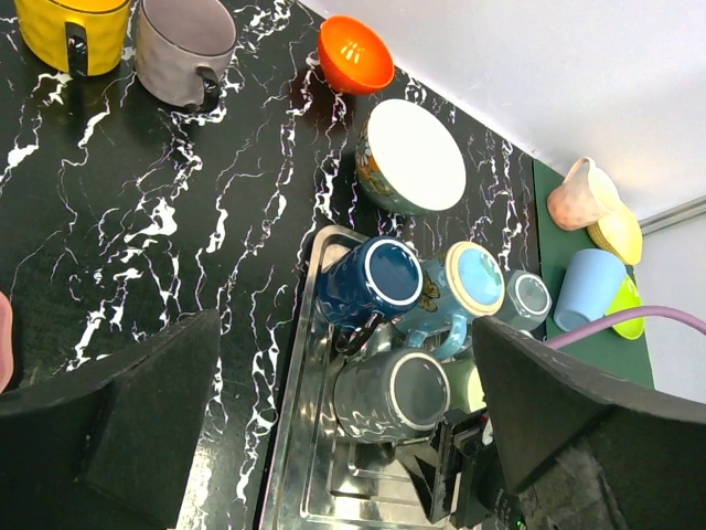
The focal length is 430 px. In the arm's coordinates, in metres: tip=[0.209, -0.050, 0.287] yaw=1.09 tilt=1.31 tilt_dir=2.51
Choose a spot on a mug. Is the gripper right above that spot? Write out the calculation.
Mug: pixel (184, 35)
Where the gripper would land: (187, 399)
Gap right in the image ~ -0.069 m
Gap up in the image ~ 0.319 m
Image right, in the arm's axes = (cos(yaw), sin(yaw)) = (cos(1.09), sin(1.09)) = (0.462, 0.887)
Image up, in the arm's axes = (-sin(yaw), cos(yaw)) = (-0.887, 0.462)
Move = gap right * image right + gap up * image up = -0.069 * (0.462, 0.887) + 0.319 * (-0.887, 0.462) = (-0.315, 0.086) m
Target = tip + move = (0.209, -0.050) + (-0.315, 0.086) = (-0.106, 0.036) m
Length of the move = sqrt((-0.315)**2 + 0.086**2) = 0.327 m
Lined up (within 0.02 m)? 0.327 >= 0.02, so no
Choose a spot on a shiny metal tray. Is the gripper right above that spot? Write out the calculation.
Shiny metal tray: pixel (329, 480)
Where the gripper would land: (187, 399)
Gap right in the image ~ 0.142 m
Gap up in the image ~ -0.066 m
Image right, in the arm's axes = (cos(yaw), sin(yaw)) = (cos(1.09), sin(1.09)) = (0.462, 0.887)
Image up, in the arm's axes = (-sin(yaw), cos(yaw)) = (-0.887, 0.462)
Move = gap right * image right + gap up * image up = 0.142 * (0.462, 0.887) + (-0.066) * (-0.887, 0.462) = (0.124, 0.095) m
Target = tip + move = (0.209, -0.050) + (0.124, 0.095) = (0.333, 0.045) m
Length of the move = sqrt(0.124**2 + 0.095**2) = 0.156 m
Lined up (within 0.02 m)? 0.156 >= 0.02, so no
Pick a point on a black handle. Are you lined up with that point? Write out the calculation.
Black handle: pixel (77, 41)
Where the gripper would land: (187, 399)
Gap right in the image ~ -0.145 m
Gap up in the image ~ 0.266 m
Image right, in the arm's axes = (cos(yaw), sin(yaw)) = (cos(1.09), sin(1.09)) = (0.462, 0.887)
Image up, in the arm's axes = (-sin(yaw), cos(yaw)) = (-0.887, 0.462)
Move = gap right * image right + gap up * image up = -0.145 * (0.462, 0.887) + 0.266 * (-0.887, 0.462) = (-0.303, -0.006) m
Target = tip + move = (0.209, -0.050) + (-0.303, -0.006) = (-0.094, -0.056) m
Length of the move = sqrt((-0.303)**2 + (-0.006)**2) = 0.303 m
Lined up (within 0.02 m)? 0.303 >= 0.02, so no
